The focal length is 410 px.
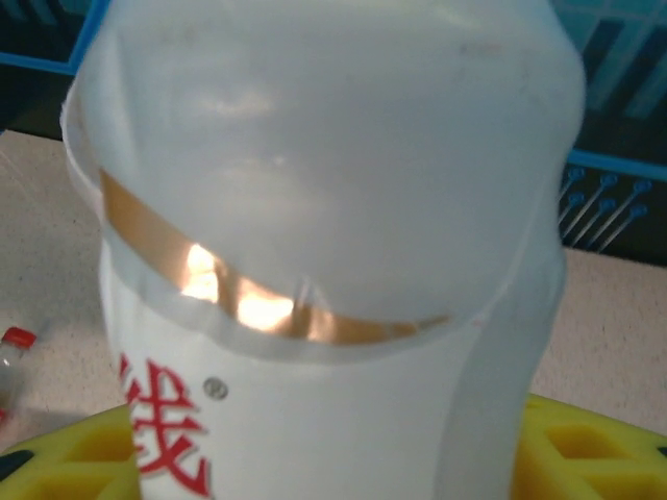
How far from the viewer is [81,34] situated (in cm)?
49.9

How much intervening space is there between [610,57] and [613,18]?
0.118ft

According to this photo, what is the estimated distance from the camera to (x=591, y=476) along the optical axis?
5.7 cm

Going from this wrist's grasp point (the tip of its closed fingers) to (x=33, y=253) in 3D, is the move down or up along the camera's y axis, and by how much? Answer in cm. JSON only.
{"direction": "up", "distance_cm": 3.5}

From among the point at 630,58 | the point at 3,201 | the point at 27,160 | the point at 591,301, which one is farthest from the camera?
the point at 27,160

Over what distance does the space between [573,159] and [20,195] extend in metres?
0.779

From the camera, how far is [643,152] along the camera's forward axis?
43.1 centimetres

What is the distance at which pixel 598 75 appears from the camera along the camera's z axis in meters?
0.380

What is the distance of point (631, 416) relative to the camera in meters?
0.452

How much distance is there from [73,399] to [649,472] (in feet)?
1.812

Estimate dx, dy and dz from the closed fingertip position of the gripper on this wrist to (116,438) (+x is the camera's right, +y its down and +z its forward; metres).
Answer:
(-0.040, -0.002, -0.022)

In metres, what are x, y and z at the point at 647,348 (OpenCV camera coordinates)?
(0.382, 0.115, 0.493)

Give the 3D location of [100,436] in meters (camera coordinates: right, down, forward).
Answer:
(-0.041, 0.032, 0.070)

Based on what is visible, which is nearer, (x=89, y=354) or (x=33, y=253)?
(x=89, y=354)

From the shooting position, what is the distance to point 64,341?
50.2 centimetres

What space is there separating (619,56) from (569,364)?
0.333m

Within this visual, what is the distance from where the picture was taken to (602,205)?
50.4cm

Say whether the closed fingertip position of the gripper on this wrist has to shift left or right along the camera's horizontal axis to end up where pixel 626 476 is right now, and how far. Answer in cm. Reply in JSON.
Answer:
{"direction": "right", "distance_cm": 4.0}

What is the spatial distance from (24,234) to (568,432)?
0.716 metres

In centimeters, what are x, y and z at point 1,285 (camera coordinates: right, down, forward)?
(-44.9, 4.3, 54.3)

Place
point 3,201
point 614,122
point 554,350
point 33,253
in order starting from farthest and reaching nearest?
point 3,201, point 33,253, point 554,350, point 614,122

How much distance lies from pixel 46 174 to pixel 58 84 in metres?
0.148

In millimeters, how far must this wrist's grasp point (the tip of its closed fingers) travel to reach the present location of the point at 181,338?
51

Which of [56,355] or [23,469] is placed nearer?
[23,469]

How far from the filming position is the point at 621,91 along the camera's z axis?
0.387 m

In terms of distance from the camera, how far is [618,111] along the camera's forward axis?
1.322 ft

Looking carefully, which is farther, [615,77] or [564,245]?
[564,245]
